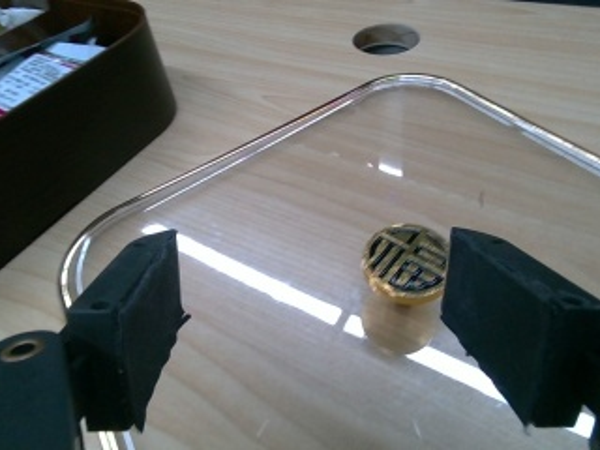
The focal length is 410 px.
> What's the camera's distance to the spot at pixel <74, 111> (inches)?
8.1 in
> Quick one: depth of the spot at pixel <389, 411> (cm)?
14.5 cm
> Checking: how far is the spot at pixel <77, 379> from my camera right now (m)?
0.062 m
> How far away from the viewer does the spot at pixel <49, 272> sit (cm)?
19.8 cm
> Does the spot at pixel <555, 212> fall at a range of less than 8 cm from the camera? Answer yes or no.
No
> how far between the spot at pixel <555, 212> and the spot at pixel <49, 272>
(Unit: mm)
247 mm
